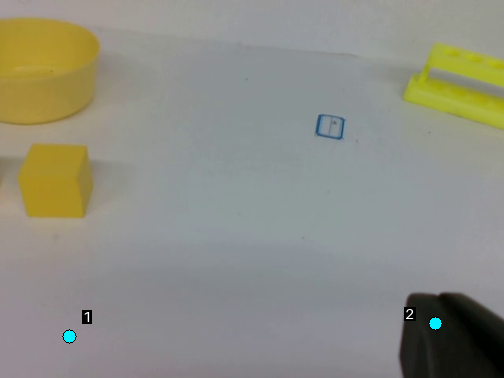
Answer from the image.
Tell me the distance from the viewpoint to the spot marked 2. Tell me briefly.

0.097 m or so.

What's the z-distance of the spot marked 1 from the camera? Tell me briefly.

Maybe 0.265 m.

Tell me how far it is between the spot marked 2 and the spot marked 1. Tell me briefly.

Somewhere around 0.222 m.

